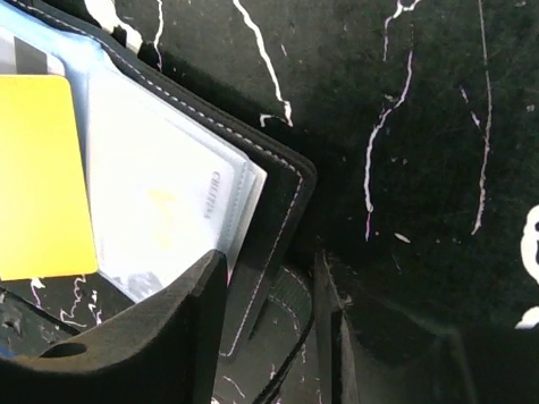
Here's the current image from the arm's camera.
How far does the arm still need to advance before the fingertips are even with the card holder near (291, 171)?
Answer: 0.010 meters in the pointing direction.
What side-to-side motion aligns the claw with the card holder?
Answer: 0.007 meters right, roughly.
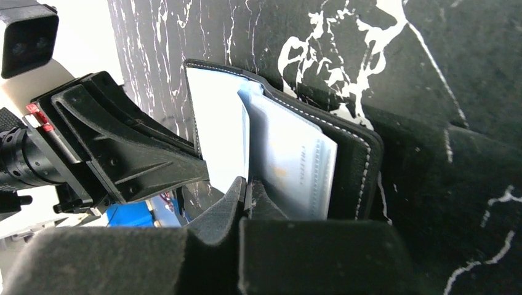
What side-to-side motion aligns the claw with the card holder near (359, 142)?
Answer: 0.043 meters right, roughly.
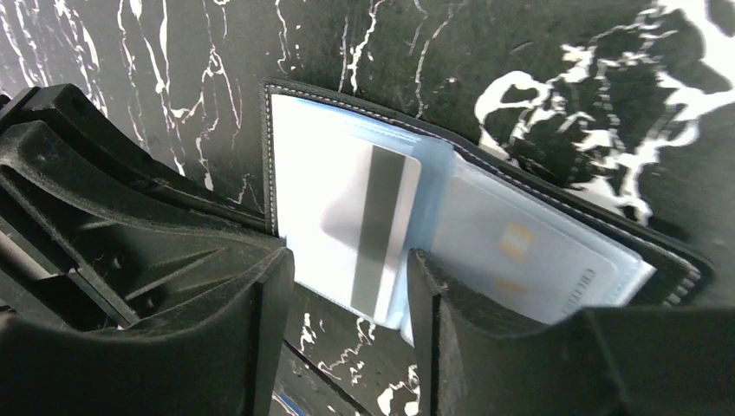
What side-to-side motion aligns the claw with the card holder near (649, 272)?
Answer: 0.084 meters right, roughly.
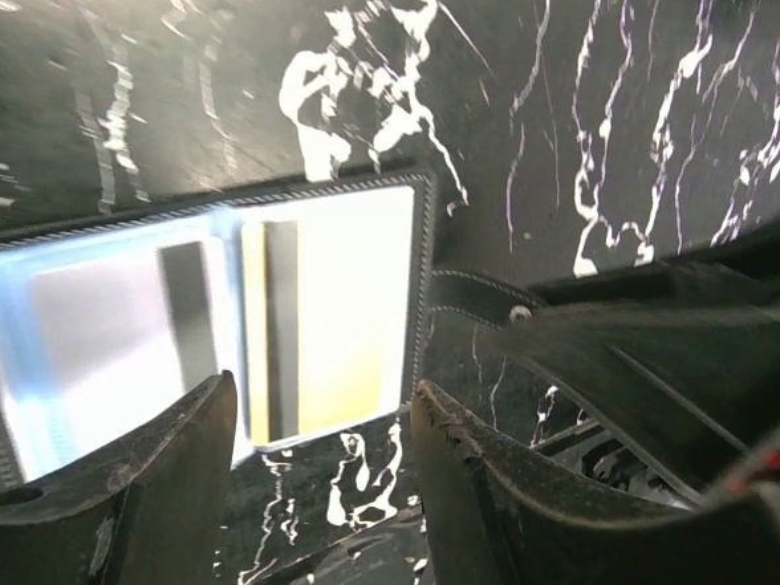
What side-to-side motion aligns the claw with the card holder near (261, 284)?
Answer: 0.019 meters left, roughly.
